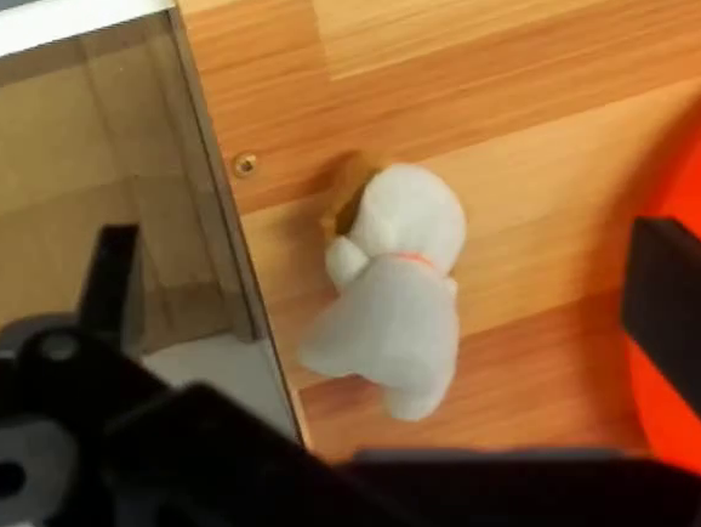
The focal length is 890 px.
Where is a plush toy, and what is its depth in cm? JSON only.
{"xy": [385, 333], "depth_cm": 22.0}
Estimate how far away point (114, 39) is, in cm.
33.3
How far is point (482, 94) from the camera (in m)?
0.264
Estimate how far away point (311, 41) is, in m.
0.254
